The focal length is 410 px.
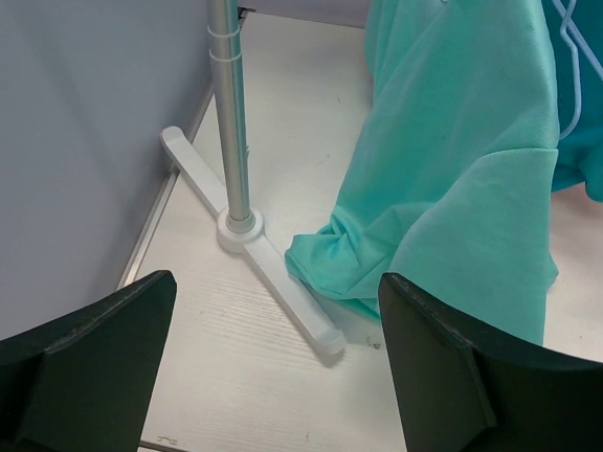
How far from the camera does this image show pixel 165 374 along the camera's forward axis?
0.423 metres

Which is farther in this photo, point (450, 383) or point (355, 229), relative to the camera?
point (355, 229)

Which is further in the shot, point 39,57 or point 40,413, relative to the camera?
point 39,57

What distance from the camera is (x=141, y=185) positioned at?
514mm

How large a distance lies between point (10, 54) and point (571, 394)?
348 millimetres

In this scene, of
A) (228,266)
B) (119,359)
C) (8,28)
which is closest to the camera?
(119,359)

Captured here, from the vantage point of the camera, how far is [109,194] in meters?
0.440

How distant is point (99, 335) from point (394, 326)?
0.277 ft

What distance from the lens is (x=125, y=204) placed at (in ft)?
1.570

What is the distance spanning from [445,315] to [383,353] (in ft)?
1.200

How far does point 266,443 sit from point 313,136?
15.91 inches

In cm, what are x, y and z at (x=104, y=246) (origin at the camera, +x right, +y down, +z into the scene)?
(-22.1, 2.3, 44.9)

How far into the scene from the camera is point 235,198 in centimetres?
42.7

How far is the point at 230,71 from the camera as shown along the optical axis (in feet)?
0.967

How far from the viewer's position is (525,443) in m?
0.063

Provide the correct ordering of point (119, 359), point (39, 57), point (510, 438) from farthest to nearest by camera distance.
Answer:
1. point (39, 57)
2. point (119, 359)
3. point (510, 438)

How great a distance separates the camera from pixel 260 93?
64.4 cm

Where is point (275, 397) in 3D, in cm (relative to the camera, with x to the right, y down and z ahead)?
(-2.6, 17.6, 41.6)

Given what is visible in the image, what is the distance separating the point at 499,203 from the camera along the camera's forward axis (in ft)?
0.721

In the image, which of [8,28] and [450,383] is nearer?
[450,383]

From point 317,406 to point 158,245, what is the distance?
0.875ft

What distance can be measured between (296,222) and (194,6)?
0.347 metres

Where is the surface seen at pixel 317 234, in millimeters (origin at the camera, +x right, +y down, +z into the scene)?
(18, 10, 457)
